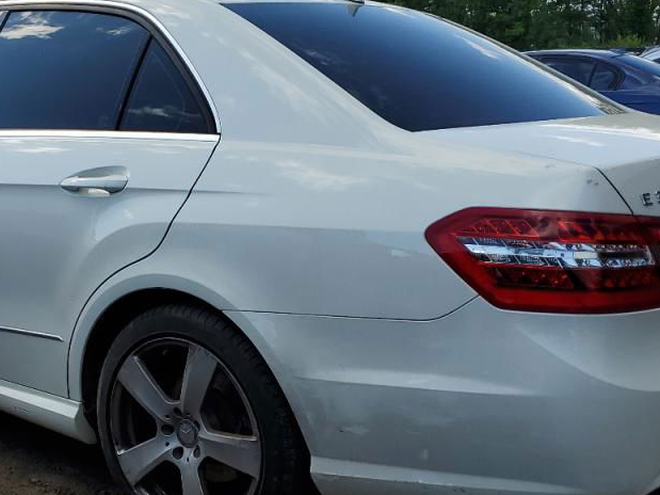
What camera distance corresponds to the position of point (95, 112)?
353cm

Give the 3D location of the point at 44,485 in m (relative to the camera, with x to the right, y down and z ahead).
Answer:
(-0.98, 0.82, 3.80)

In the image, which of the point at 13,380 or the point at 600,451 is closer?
the point at 600,451

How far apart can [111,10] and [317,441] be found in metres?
1.62

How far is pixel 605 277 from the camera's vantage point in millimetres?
2608

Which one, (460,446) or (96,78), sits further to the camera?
(96,78)

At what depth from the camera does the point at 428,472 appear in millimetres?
2765

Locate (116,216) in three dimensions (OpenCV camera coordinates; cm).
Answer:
(-61, -9, 327)

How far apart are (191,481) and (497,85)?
1503 mm

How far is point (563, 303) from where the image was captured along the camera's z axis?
8.51ft

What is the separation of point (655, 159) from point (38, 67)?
6.57 feet

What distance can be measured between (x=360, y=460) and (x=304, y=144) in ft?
2.72

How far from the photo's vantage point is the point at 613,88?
44.5ft

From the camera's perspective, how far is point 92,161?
3375 mm

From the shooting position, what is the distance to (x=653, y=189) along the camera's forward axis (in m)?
2.73

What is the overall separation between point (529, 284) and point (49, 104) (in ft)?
5.84

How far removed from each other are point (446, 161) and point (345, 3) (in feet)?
4.29

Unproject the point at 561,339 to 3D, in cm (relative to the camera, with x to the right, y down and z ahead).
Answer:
(51, 21, 259)

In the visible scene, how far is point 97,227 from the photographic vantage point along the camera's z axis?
331 cm

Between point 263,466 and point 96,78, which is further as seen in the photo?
point 96,78

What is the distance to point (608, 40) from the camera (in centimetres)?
6887
